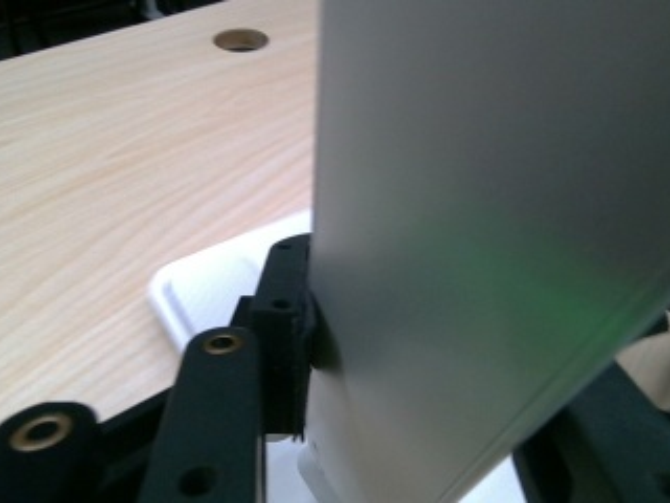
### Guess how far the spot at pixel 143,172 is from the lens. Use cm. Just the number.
27.2

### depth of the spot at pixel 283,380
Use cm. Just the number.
8.2

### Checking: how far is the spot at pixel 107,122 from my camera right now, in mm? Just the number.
305

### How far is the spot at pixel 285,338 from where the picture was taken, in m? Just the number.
0.080

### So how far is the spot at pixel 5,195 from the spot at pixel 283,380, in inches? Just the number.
9.9

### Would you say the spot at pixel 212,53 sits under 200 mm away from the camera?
no

